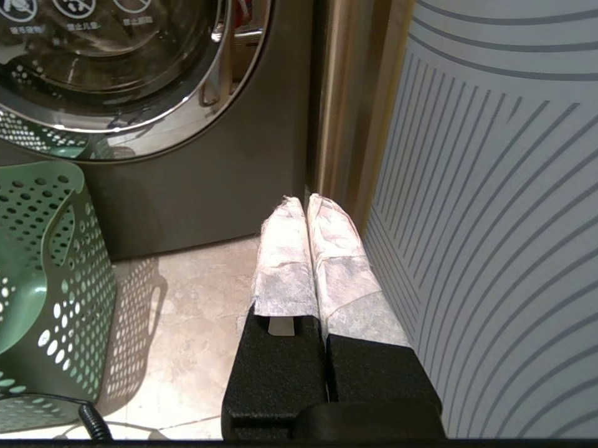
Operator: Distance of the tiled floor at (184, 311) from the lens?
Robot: around 82.5 centimetres
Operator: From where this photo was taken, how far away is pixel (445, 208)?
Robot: around 30.0 centimetres
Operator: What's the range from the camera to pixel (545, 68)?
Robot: around 19.9 centimetres
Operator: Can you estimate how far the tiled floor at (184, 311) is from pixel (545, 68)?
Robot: around 76.6 centimetres
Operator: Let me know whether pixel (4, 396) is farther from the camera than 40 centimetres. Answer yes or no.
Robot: yes
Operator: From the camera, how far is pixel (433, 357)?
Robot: around 35.1 centimetres
